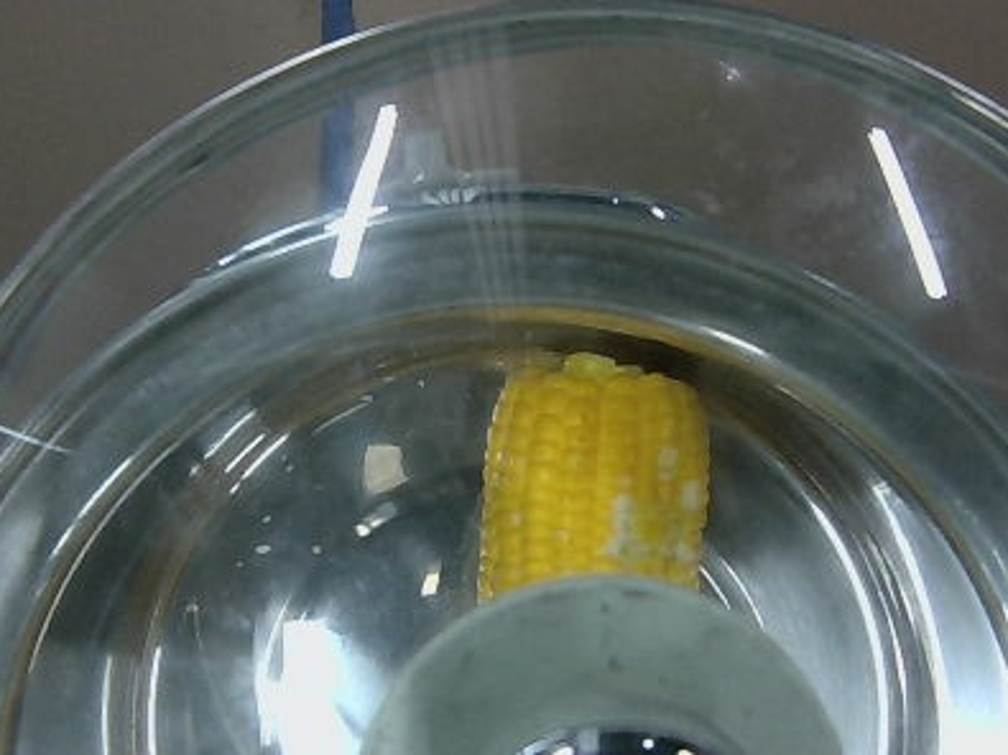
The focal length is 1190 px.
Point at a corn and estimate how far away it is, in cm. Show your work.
Position in the image: (598, 445)
Edge pixels: (486, 478), (708, 478)
Apparent size = 708 - 486 = 222 px
Real size: about 4.9 cm
Depth = focal length * real size / apparent size = 1190 * 4.9 / 222 = 26.3 cm
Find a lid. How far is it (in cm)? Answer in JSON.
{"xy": [177, 536], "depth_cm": 24.2}
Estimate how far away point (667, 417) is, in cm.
25.8
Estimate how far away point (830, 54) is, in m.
0.19
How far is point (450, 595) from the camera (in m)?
0.29
